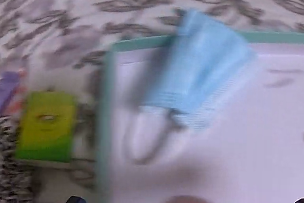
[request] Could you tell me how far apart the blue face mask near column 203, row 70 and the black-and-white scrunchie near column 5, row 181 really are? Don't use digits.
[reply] Eighteen centimetres.
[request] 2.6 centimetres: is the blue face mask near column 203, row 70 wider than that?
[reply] Yes.
